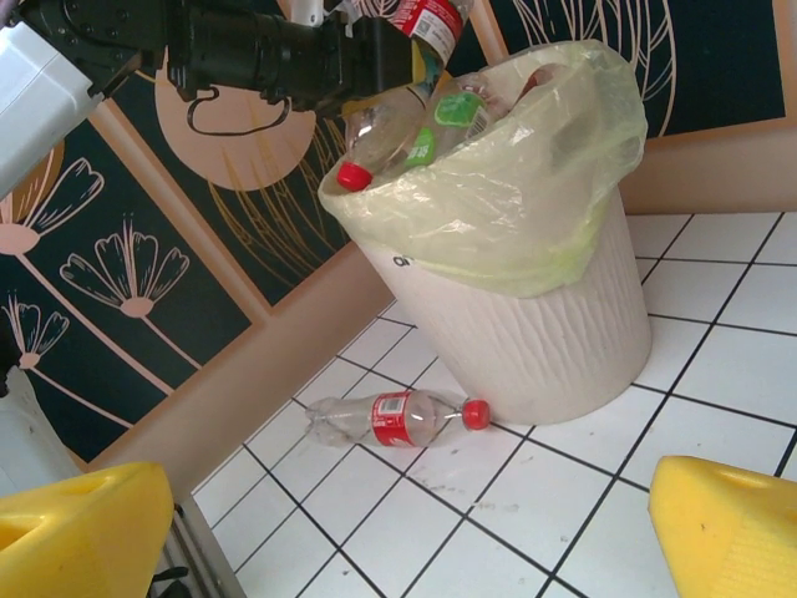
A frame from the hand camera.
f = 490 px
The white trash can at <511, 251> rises 298 mm from the floor.
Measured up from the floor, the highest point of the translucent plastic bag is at 299 mm.
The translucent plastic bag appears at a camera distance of 333 mm.
